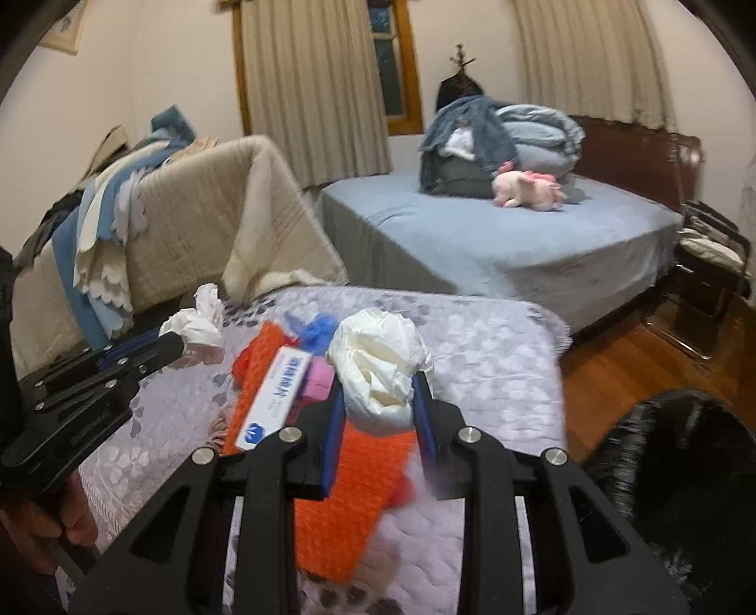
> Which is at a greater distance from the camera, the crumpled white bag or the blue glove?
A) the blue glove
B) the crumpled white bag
A) the blue glove
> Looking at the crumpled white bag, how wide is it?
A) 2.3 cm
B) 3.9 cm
B) 3.9 cm
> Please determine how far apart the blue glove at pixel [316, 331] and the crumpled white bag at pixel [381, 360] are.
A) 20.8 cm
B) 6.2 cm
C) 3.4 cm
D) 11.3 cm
A) 20.8 cm
